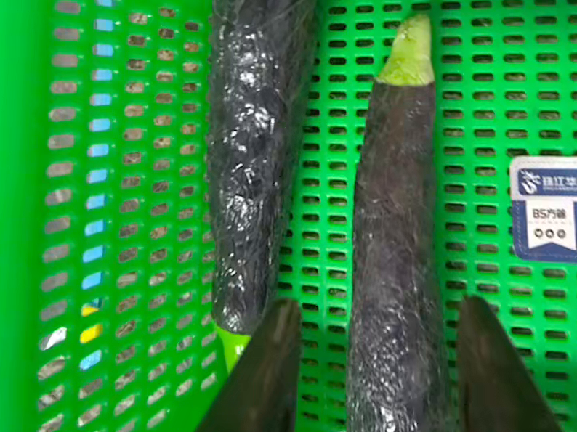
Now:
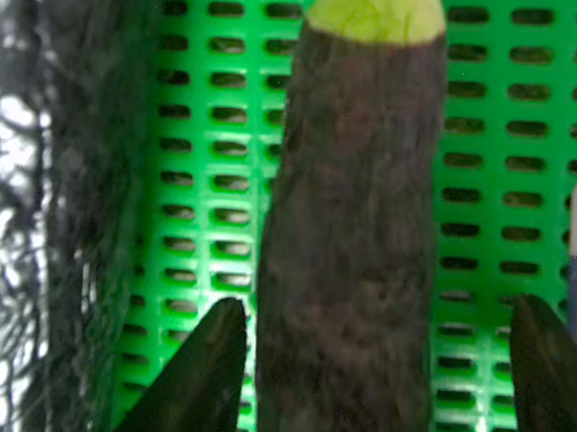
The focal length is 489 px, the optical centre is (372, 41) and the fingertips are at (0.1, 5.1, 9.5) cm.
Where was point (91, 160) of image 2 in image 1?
[285, 138]
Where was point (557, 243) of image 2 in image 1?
[504, 194]
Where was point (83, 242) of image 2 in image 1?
[278, 177]
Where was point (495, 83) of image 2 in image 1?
[467, 110]
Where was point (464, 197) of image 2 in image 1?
[455, 170]
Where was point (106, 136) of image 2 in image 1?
[289, 128]
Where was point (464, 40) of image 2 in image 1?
[451, 89]
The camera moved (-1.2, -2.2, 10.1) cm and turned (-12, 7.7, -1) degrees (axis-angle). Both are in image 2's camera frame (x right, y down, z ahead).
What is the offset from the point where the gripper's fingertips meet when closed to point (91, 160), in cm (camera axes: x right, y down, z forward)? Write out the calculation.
Same point in image 1: (285, 138)
Lens distortion: small
With the camera's turn undone = (285, 138) rotated by (12, -7.7, 1) degrees = (216, 34)
Disparity in y = 34 − 160 = -126 px
Pixels from centre = 34 − 41 = -7 px
Depth = (focal length × move down − pixels from centre × move ahead) / disparity = (489 × (-2.2) − (-7) × 10.1) / (-126) = (-1075.8 − (-70.7)) / (-126) = -1005.1 / (-126) = 8.0 cm
Right of the camera ≈ -4.6 cm
Down from the camera ≈ 1.8 cm
From the fingertips = (right, down, depth) − fingertips = (-4.6, 1.8, 8.0) − (0.1, 5.1, 9.5) = (-4.7, -3.3, -1.5) cm
Would closing now pinch that exact spot? no
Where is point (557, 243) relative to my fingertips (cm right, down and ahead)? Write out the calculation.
Same point in image 1: (504, 194)
Lens distortion: small
With the camera's turn undone = (504, 194) rotated by (12, -7.7, 1) degrees = (430, 86)
Disparity in y = 86 − 243 = -157 px
Pixels from centre = 86 − 41 = 45 px
Depth = (focal length × move down − pixels from centre × move ahead) / disparity = (489 × (-2.2) − 45 × 10.1) / (-157) = (-1075.8 − 454.5) / (-157) = -1530.3 / (-157) = 9.7 cm
Right of the camera ≈ 3.7 cm
Down from the camera ≈ 3.8 cm
From the fingertips = (right, down, depth) − fingertips = (3.7, 3.8, 9.7) − (0.1, 5.1, 9.5) = (3.6, -1.3, 0.2) cm
Would closing now pinch that exact spot? maybe
